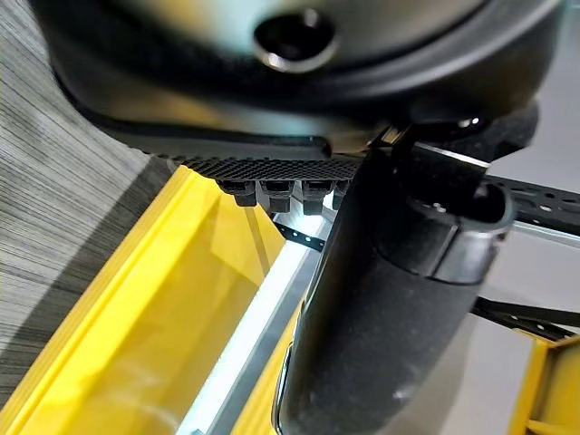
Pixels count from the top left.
1. which of point <249, 309> and point <395, 368> does the camera see from farther away
point <249, 309>
2. What distance is point <118, 135> from the camera at (millimeters)? Number only.
59
3. How far is point <33, 282> from where the picture was taken (millimeters)? Number only.
568
4. I'd like the distance from the camera to point <558, 333>. I need it in millimeters. Number only.
416
5. Given 100 millimetres, is point <159, 143> nearer the camera than that? Return a boolean.
True
6. How far away from the viewer does point <283, 153> sit (millimeters)? Number only.
63
